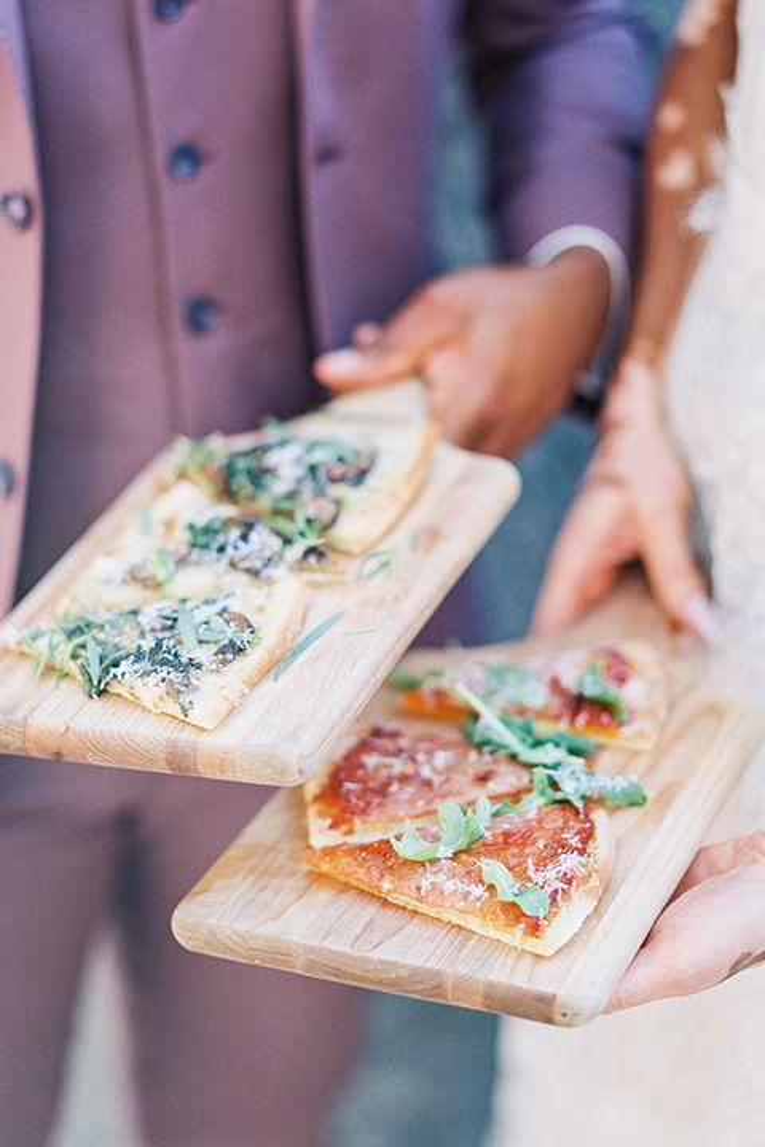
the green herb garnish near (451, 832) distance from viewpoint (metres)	0.734
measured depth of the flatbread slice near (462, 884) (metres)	0.716
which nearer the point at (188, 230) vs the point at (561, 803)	point at (561, 803)
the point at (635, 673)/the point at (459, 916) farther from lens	point at (635, 673)
